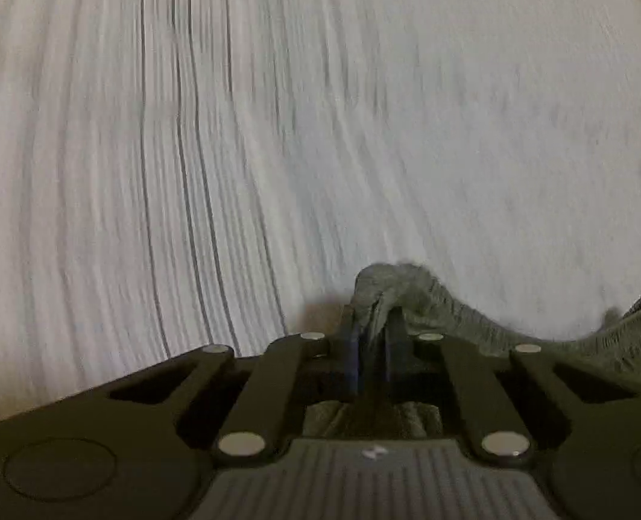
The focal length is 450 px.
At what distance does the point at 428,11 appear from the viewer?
0.29m

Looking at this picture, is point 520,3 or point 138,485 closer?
point 138,485

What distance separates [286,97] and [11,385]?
6.97 inches

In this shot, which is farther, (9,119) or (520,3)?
(520,3)

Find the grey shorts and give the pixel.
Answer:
(461, 316)

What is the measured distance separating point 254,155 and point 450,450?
6.33 inches

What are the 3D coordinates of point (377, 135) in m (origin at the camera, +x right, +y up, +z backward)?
(0.030, 0.067, -0.235)

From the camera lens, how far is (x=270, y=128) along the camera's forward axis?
0.674 feet

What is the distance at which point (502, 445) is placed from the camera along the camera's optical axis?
62 millimetres

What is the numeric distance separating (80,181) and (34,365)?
0.235 ft

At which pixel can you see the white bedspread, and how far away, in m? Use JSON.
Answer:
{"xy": [202, 62], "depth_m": 0.197}

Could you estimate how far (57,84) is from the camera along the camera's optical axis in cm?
16.0

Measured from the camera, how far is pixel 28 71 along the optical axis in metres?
0.15

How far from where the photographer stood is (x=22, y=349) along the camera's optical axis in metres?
0.12

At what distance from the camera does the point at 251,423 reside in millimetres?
74

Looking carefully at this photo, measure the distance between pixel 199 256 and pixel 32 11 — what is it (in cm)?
14.7

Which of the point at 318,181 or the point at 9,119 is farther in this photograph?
the point at 318,181

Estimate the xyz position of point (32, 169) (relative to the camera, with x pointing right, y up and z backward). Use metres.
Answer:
(-0.112, 0.031, -0.145)

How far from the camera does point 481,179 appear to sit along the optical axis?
265 mm
